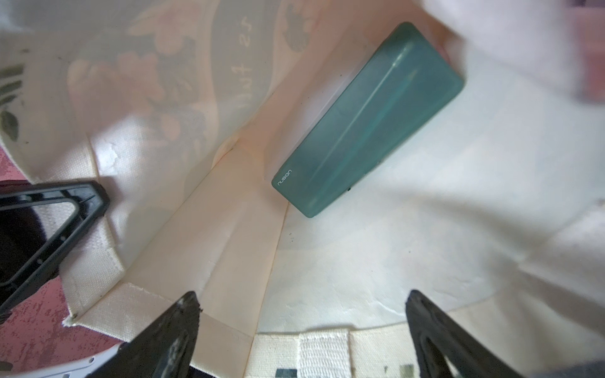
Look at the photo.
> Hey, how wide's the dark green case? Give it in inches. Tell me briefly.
Roughly 2.9 inches.
